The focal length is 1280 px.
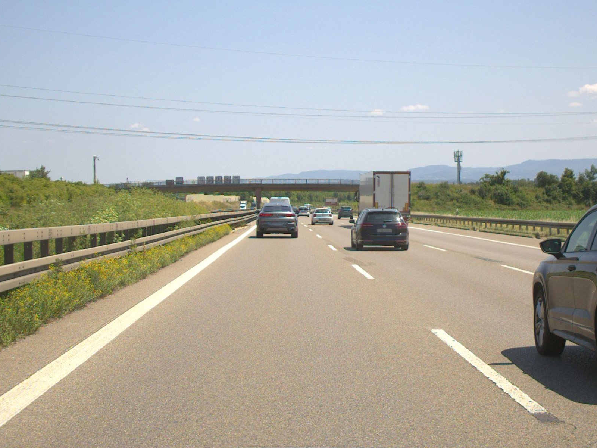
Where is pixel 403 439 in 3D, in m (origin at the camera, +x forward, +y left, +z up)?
(8.25, -0.68, -1.38)

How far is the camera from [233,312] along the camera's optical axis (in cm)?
1785

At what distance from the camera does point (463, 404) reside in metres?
9.78

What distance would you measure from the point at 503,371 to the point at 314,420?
10.1ft

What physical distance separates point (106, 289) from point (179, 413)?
9441mm

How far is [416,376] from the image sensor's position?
11.4 metres

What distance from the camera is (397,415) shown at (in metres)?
9.21

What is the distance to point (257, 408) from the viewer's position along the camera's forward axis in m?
9.50

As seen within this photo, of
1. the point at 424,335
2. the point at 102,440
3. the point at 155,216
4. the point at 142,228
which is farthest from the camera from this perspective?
the point at 155,216

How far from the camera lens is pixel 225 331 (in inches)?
595

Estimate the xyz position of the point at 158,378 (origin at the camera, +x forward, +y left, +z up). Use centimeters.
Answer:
(1111, 122, -133)

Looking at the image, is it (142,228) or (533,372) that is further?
(142,228)

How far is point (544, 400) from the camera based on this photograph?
33.0 feet

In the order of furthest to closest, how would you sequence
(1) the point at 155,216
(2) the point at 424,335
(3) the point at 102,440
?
1. (1) the point at 155,216
2. (2) the point at 424,335
3. (3) the point at 102,440

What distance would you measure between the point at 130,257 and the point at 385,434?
16.2 meters

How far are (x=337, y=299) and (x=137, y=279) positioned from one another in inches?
204

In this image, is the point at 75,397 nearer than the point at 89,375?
Yes

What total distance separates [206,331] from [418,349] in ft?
9.40

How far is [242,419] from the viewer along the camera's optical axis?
29.7 feet

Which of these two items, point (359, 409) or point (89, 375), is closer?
point (359, 409)

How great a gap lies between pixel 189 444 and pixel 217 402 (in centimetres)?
165

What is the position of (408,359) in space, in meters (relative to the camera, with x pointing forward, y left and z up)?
(12.63, -1.09, -1.33)

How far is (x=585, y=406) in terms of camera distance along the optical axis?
980 centimetres
